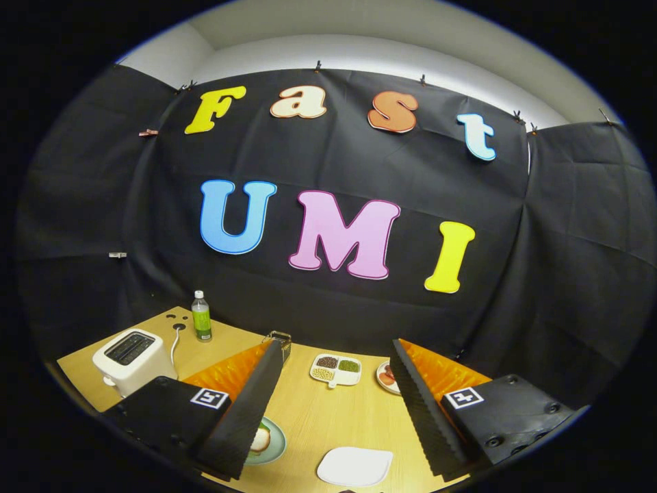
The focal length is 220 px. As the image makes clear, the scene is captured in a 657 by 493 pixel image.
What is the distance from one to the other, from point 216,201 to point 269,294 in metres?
0.48

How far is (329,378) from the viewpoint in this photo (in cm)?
55.1

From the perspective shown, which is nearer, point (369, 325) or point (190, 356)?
point (190, 356)

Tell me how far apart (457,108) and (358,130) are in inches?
20.17

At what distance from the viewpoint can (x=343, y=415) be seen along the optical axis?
15.77 inches

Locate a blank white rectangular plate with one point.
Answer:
[354, 465]

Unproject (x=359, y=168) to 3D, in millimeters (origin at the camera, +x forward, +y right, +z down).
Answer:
(763, 109, -323)

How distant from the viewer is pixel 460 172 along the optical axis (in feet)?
2.38

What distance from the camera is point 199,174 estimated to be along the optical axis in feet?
2.70

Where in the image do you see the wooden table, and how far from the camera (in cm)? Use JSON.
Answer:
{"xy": [308, 418], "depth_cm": 38.4}

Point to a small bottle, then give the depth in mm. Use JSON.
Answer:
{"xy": [201, 316], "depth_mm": 631}

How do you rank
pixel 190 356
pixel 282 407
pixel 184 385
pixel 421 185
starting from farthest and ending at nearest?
pixel 421 185 → pixel 190 356 → pixel 282 407 → pixel 184 385

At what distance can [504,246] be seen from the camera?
0.72 meters

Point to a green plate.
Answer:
(276, 441)

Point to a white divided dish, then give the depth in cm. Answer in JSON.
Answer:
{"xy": [335, 370], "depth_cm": 58.9}

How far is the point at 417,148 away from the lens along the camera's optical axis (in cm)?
73.7

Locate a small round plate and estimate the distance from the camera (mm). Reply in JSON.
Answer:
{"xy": [387, 376], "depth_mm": 560}

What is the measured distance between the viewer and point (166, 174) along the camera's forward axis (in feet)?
2.77

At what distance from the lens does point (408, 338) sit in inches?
30.58

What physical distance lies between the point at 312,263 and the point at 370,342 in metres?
0.42

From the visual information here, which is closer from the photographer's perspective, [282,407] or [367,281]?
[282,407]

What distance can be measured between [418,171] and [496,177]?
14.65 inches

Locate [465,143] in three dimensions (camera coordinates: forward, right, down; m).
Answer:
(0.713, 0.556, -0.503)
